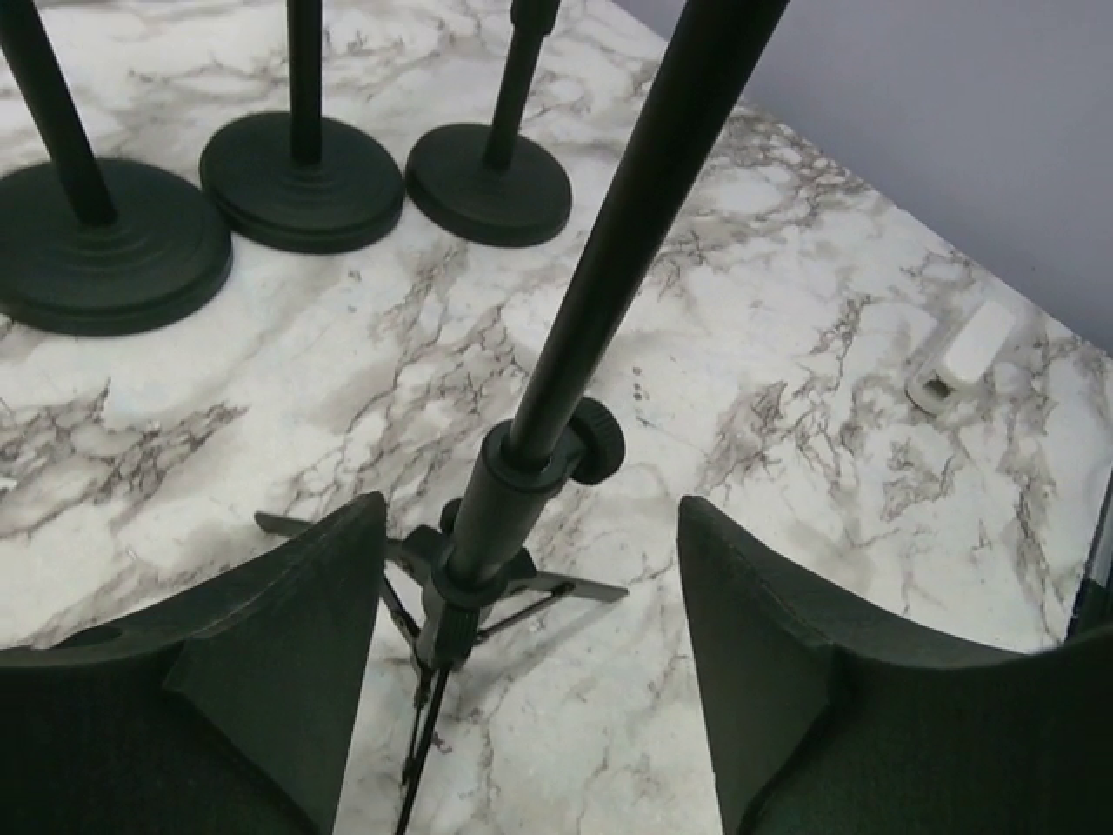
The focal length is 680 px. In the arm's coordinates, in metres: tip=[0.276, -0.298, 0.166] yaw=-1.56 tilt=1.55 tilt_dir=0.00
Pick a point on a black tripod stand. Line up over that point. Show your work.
Black tripod stand: at (473, 564)
Spot straight below the gripper: (531, 512)
Error right in the picture ≈ -0.007 m
Error up in the picture ≈ 0.004 m
Picture right, in the arm's axes = (cos(yaw), sin(yaw)) = (cos(-1.56), sin(-1.56)) = (0.011, -1.000)
Picture up, in the arm's axes = (-sin(yaw), cos(yaw)) = (1.000, 0.011)
Move = error right × picture right + error up × picture up = -0.007 × (0.011, -1.000) + 0.004 × (1.000, 0.011) = (0.004, 0.007) m
New position = tip + move = (0.276, -0.298) + (0.004, 0.007) = (0.280, -0.291) m
Length of the move = √(0.004² + 0.007²) = 0.008 m
Lined up to begin with (within 0.02 m)? 0.008 < 0.02, so yes
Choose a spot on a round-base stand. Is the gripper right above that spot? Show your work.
Round-base stand: at (515, 207)
Spot straight below the gripper: (531, 512)
Error right in the picture ≈ 0.011 m, after correcting for the viewing angle (in raw pixels, the point is left of the landing spot)
Error up in the picture ≈ 0.294 m
Picture right, in the arm's axes = (cos(yaw), sin(yaw)) = (cos(-1.56), sin(-1.56)) = (0.011, -1.000)
Picture up, in the arm's axes = (-sin(yaw), cos(yaw)) = (1.000, 0.011)
Move = error right × picture right + error up × picture up = 0.011 × (0.011, -1.000) + 0.294 × (1.000, 0.011) = (0.294, -0.008) m
New position = tip + move = (0.276, -0.298) + (0.294, -0.008) = (0.570, -0.306) m
Length of the move = √(0.294² + (-0.008)²) = 0.294 m
Lined up (within 0.02 m)? 0.294 ≥ 0.02, so no
